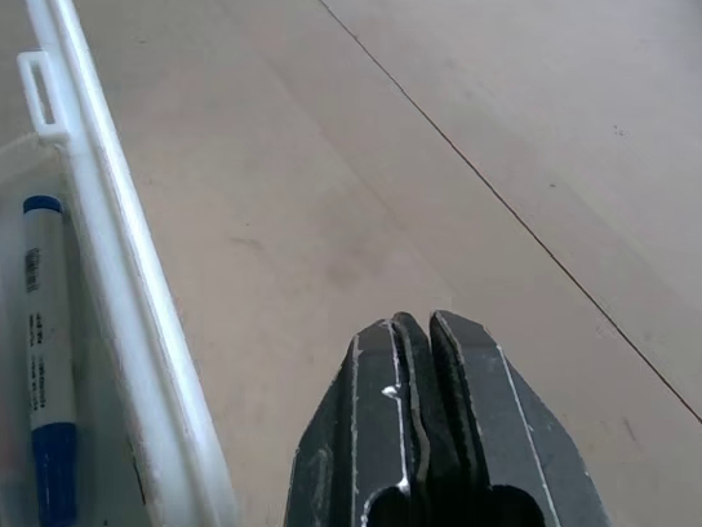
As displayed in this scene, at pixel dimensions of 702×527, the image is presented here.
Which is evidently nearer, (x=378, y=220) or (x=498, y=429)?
(x=498, y=429)

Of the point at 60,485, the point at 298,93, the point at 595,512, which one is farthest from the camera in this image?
the point at 298,93

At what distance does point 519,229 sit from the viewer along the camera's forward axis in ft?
0.556

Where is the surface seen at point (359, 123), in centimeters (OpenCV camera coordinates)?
(0.3, -5.5, 20.0)

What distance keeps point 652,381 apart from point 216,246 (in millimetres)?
142

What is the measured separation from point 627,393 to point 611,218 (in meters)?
0.057

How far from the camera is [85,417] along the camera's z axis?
0.493ft

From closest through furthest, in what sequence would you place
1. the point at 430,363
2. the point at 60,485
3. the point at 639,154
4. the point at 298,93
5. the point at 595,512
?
the point at 595,512, the point at 430,363, the point at 60,485, the point at 639,154, the point at 298,93

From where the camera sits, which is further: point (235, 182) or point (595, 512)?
point (235, 182)

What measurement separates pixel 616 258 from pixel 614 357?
1.27 inches

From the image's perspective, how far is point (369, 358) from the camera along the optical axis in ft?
0.241

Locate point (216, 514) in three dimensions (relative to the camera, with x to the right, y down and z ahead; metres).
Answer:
(-0.026, 0.048, 0.096)

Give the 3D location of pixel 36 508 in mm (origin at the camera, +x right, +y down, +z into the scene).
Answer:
(-88, 69, 142)

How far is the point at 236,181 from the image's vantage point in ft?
0.622

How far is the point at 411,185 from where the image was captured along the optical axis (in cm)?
18.4

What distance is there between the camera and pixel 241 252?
17.3cm

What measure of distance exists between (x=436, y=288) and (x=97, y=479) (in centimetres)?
11.5

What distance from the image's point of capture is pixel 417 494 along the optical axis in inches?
2.26

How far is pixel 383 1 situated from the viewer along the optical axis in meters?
0.226

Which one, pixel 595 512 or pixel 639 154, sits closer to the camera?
pixel 595 512

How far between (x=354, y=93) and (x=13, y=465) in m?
0.173

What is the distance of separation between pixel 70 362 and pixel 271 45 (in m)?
0.156

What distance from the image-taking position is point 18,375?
160 millimetres
